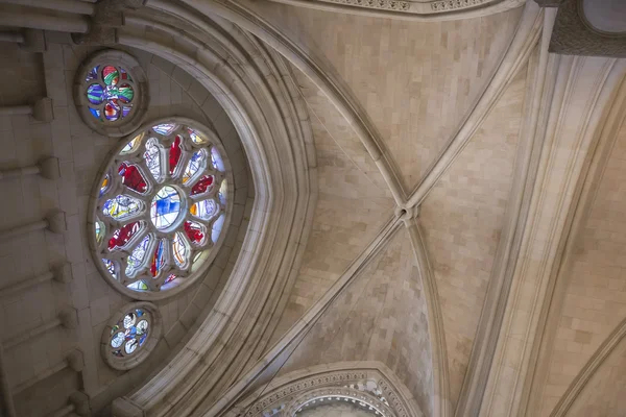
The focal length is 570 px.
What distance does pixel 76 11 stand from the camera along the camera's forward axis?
5.46 metres

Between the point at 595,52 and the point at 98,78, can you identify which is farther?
the point at 98,78

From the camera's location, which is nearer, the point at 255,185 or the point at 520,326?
the point at 520,326

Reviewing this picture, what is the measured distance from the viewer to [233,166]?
9.65 meters

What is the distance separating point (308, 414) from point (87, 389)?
3368 mm

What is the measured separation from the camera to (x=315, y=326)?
30.6 ft

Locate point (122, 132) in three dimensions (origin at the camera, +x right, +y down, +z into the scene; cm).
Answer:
(-247, -98, 747)

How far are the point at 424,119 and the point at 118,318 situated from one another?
5079 millimetres

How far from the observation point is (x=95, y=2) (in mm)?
5582

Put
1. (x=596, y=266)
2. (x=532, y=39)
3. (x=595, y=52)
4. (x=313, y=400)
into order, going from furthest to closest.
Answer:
(x=313, y=400), (x=596, y=266), (x=532, y=39), (x=595, y=52)

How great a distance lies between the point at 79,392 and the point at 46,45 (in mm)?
4444

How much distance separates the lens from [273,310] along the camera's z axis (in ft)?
31.0

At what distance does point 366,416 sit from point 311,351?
1.32 meters

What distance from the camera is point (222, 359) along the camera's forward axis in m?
9.09

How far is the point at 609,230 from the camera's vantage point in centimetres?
733

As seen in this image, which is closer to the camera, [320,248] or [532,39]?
[532,39]

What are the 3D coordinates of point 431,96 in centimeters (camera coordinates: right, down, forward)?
(160, -151, 776)

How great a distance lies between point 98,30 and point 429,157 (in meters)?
4.70

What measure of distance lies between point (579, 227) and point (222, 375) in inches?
221

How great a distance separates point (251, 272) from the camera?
9.55m

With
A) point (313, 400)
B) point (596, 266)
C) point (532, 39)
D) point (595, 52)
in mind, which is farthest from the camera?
point (313, 400)

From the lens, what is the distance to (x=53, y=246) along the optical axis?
6.95 m

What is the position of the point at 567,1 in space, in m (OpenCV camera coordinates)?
(1.82, -1.48, 4.12)
